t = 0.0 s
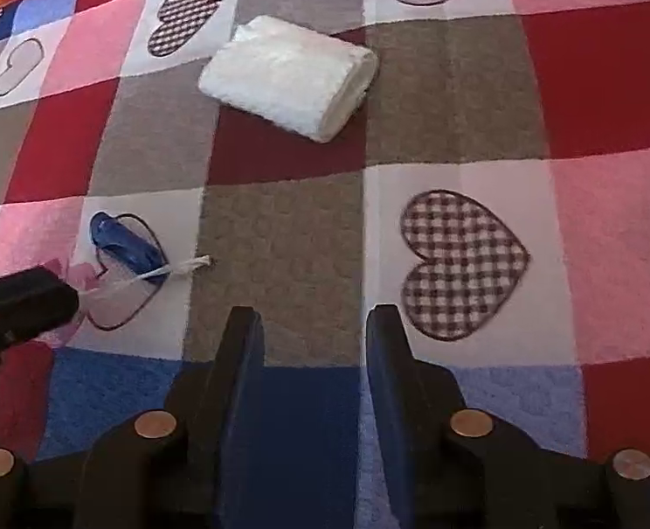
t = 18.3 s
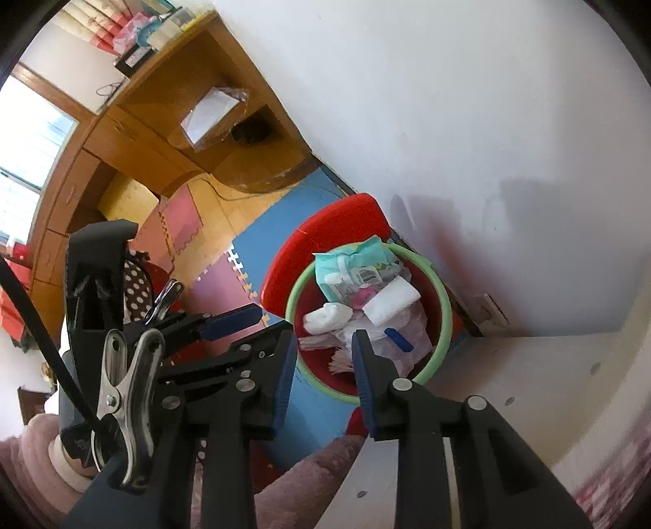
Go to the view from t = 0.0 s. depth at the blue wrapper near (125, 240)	23.2 centimetres
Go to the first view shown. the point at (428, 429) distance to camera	8.4 centimetres
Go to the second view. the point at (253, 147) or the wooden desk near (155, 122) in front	The wooden desk near (155, 122)
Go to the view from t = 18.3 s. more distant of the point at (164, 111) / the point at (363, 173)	The point at (164, 111)
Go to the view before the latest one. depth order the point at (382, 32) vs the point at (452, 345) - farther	The point at (382, 32)
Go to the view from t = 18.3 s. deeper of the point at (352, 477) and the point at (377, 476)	The point at (352, 477)
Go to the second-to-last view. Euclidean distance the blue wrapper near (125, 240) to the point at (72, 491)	17.5 centimetres
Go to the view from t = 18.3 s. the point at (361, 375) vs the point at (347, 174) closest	The point at (361, 375)
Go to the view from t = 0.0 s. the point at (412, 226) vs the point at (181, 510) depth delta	12.9 centimetres
